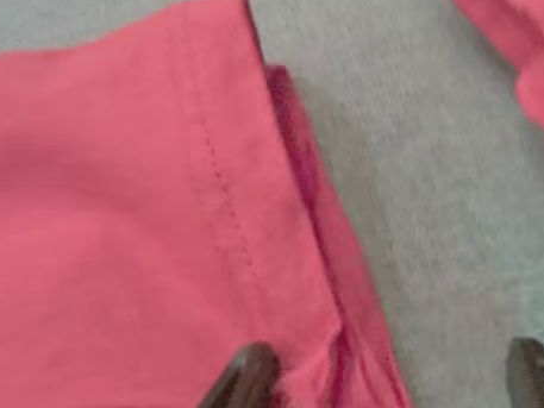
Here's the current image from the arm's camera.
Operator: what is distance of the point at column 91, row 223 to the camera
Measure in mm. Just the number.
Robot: 135
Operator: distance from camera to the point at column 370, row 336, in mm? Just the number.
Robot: 105
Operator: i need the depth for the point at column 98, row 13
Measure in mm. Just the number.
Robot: 209
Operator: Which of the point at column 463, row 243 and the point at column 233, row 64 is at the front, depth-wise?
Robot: point at column 463, row 243
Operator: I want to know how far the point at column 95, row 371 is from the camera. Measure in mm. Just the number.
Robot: 115
